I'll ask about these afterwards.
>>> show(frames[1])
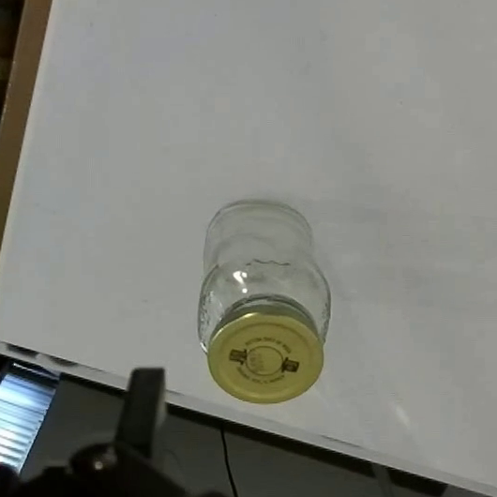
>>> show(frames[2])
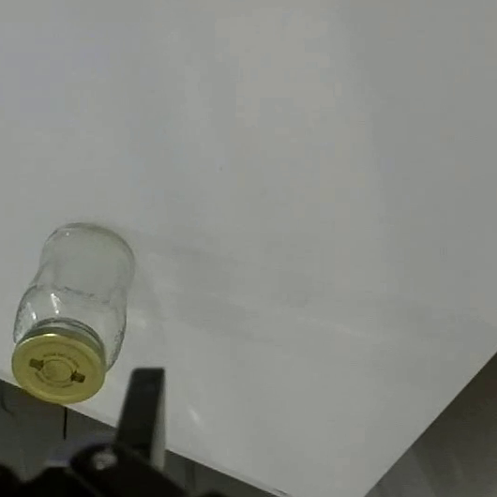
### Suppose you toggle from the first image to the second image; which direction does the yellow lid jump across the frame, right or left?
Left.

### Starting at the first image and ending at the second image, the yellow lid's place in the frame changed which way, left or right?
Left.

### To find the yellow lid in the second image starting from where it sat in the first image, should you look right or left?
Left.

